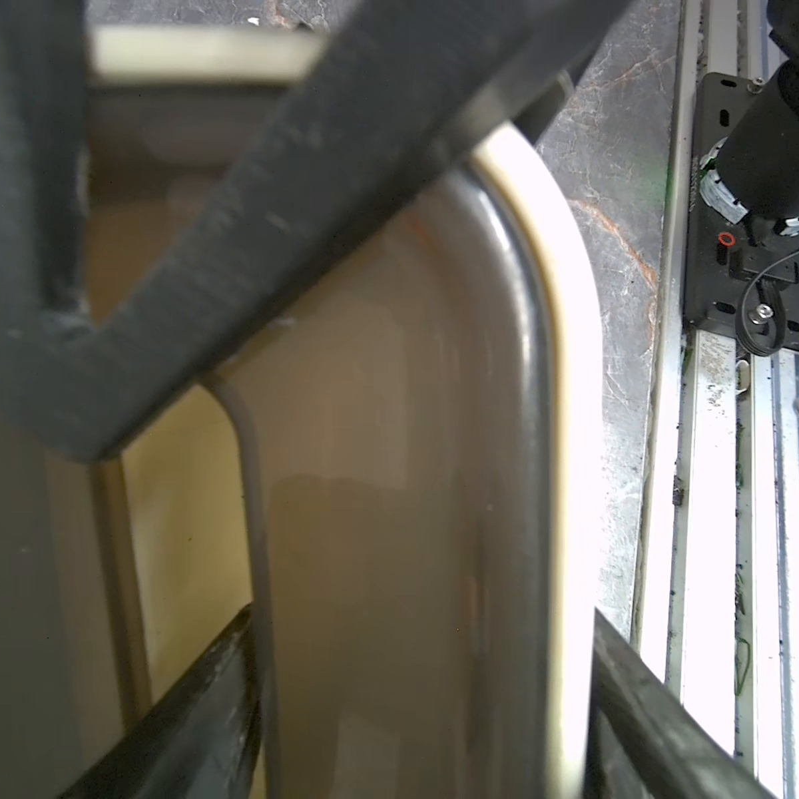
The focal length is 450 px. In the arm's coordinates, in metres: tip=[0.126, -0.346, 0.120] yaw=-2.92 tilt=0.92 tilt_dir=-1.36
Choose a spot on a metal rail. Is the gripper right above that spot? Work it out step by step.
Metal rail: pixel (703, 552)
Spot straight below the gripper: (413, 625)
Error right in the picture ≈ 0.138 m
Error up in the picture ≈ 0.028 m
Picture right, in the arm's axes = (cos(yaw), sin(yaw)) = (cos(-2.92), sin(-2.92)) = (-0.976, -0.220)
Picture up, in the arm's axes = (-sin(yaw), cos(yaw)) = (0.220, -0.976)
Move = error right * picture right + error up * picture up = 0.138 * (-0.976, -0.220) + 0.028 * (0.220, -0.976) = (-0.129, -0.058) m
New position = tip + move = (0.126, -0.346) + (-0.129, -0.058) = (-0.003, -0.404) m
Distance to move = sqrt((-0.129)^2 + (-0.058)^2) = 0.141 m
Lined up (within 0.02 m)? 0.141 >= 0.02, so no
